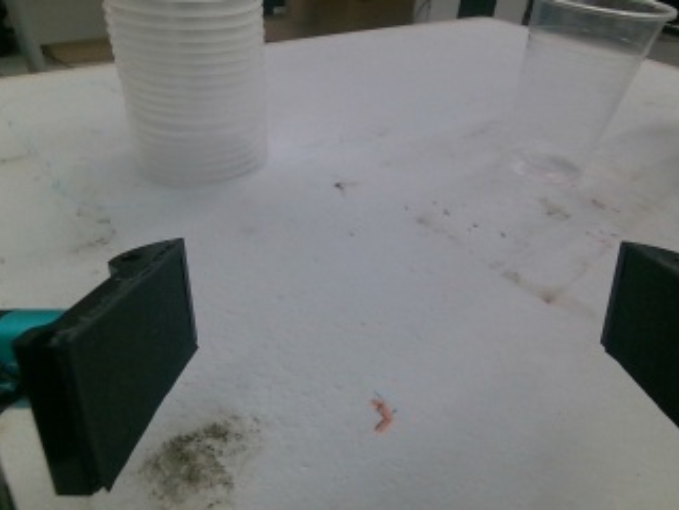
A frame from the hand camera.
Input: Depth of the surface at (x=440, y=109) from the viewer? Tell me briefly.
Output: Estimated at 35.3 cm.
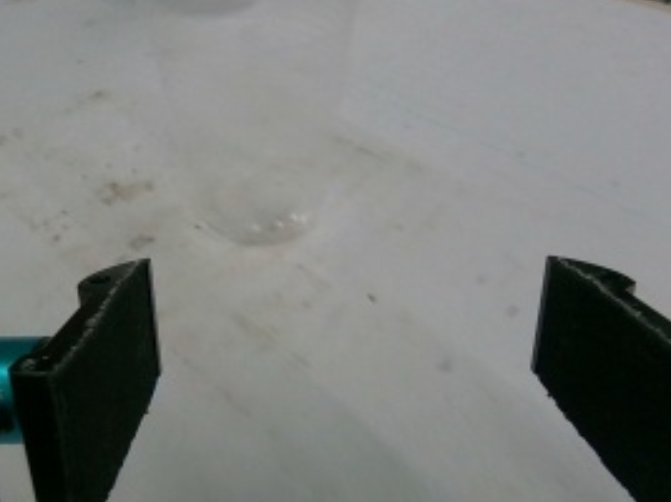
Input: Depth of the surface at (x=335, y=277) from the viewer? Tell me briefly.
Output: Estimated at 18.3 cm.
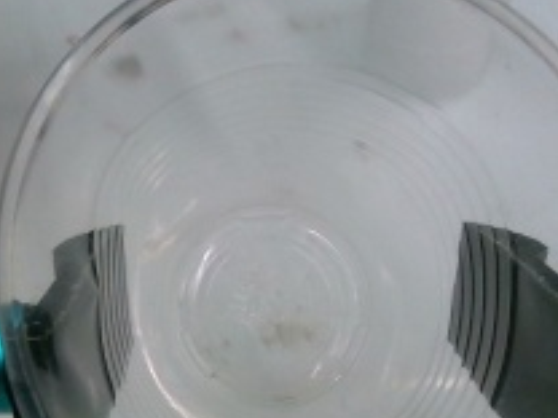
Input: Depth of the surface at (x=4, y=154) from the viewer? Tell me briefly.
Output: Estimated at 31.4 cm.
